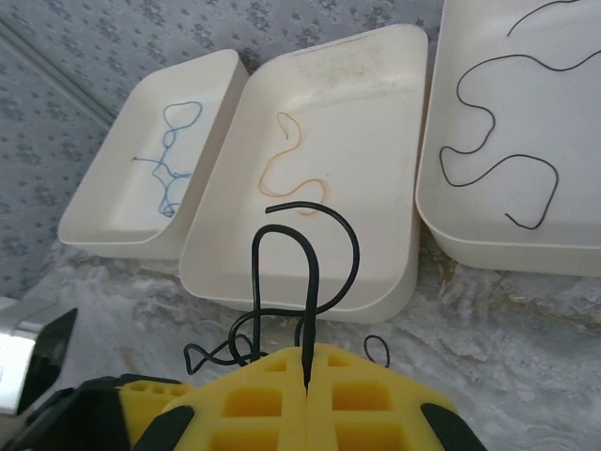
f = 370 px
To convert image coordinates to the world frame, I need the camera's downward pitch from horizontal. 51°.
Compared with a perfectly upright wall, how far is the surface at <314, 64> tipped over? 6°.
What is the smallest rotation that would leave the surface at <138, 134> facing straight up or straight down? 84°.
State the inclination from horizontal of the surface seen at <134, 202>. 1°.
